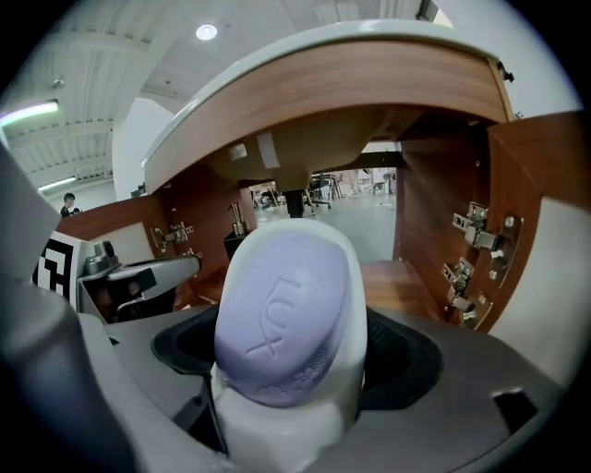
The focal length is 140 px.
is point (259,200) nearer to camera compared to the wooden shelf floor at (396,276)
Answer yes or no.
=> no
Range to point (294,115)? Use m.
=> 0.089
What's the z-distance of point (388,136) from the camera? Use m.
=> 0.288
